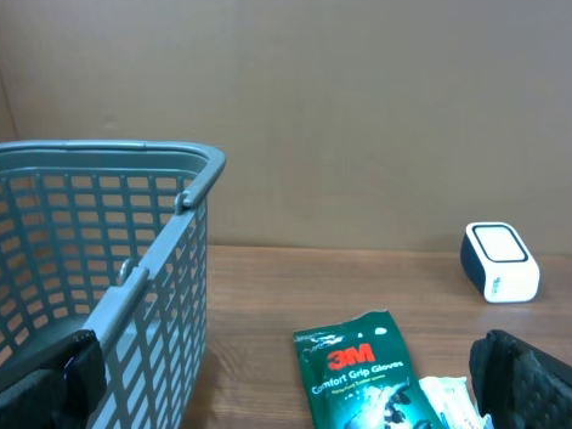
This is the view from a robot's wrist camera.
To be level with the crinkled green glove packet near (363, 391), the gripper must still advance 23.5 centimetres.
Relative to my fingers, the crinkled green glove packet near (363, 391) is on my right.
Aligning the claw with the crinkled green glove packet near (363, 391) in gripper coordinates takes 7.8 centimetres to the right and 30.3 centimetres down.
